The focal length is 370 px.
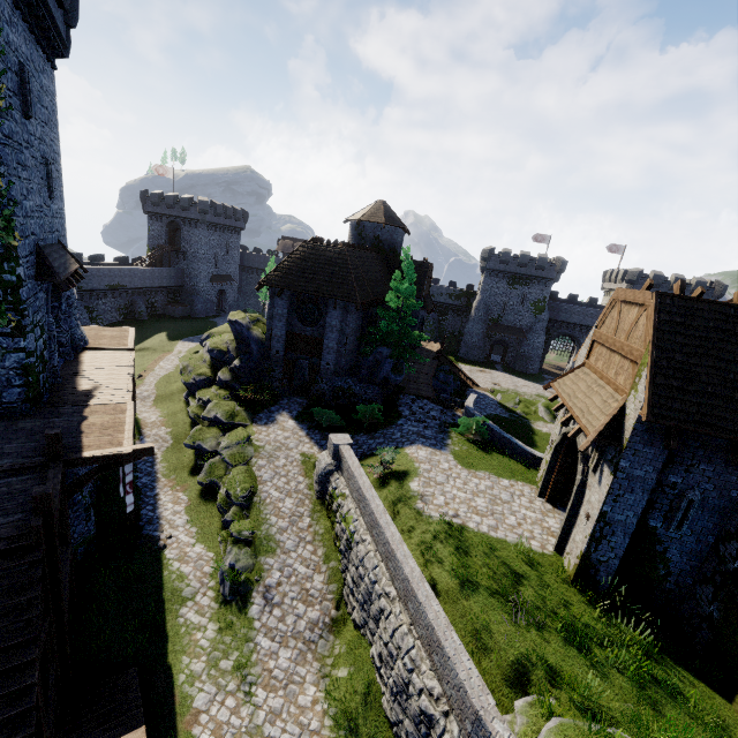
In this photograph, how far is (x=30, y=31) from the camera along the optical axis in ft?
44.4

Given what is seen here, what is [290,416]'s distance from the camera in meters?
23.7

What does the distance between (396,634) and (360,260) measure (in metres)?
22.7

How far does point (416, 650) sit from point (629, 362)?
10.4 meters

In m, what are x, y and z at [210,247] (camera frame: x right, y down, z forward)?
(-24.47, -18.77, 56.94)

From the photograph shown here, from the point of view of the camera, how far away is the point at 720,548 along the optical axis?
33.2ft

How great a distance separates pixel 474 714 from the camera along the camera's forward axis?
8.02m

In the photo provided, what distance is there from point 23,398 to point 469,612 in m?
16.3

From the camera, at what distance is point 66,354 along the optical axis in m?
18.5

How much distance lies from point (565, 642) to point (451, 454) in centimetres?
937

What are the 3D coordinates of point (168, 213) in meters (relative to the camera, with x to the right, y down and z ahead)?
(-29.65, -22.99, 54.69)

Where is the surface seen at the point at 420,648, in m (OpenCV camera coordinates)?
(1.40, 7.63, 10.06)

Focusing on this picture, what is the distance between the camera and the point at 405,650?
10195mm

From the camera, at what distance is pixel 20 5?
39.2ft

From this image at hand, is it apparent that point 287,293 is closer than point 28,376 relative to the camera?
No

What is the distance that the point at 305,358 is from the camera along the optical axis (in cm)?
2564

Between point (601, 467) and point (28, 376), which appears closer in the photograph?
point (601, 467)

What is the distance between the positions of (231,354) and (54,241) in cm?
1124

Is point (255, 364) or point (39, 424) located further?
point (255, 364)

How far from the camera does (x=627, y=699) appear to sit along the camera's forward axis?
857 centimetres

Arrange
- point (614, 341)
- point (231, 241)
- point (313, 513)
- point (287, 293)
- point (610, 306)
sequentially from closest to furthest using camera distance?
point (614, 341) < point (610, 306) < point (313, 513) < point (287, 293) < point (231, 241)

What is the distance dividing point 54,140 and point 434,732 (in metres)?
26.6

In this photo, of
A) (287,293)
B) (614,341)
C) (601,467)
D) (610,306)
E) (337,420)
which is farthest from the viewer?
(287,293)
